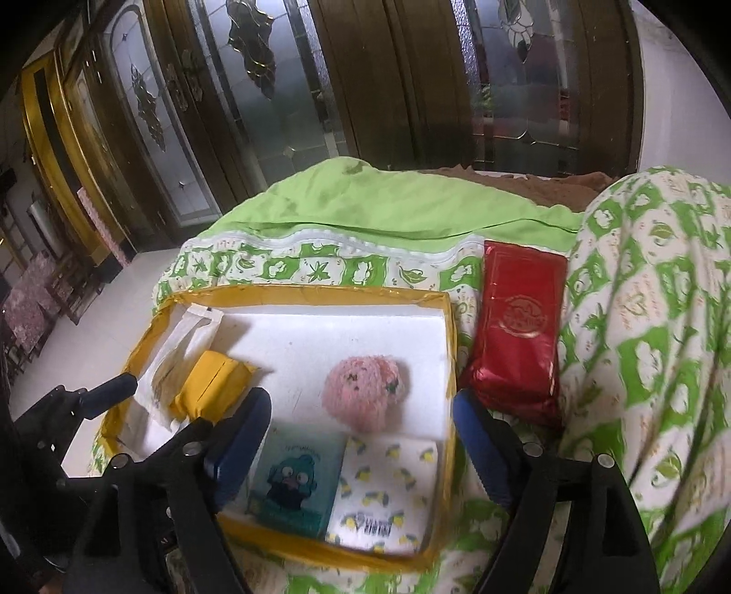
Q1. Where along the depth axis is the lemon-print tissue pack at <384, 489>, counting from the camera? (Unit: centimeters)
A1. 13.7 cm.

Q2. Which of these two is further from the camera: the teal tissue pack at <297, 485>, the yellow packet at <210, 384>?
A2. The yellow packet.

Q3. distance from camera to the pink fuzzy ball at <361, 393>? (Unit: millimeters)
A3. 171 mm.

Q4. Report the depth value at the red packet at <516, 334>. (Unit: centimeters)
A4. 17.6 cm.

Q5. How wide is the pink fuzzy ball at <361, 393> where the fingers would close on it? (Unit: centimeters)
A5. 4.8 cm.

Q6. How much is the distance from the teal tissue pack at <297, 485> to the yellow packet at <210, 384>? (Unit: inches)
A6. 4.1 in.

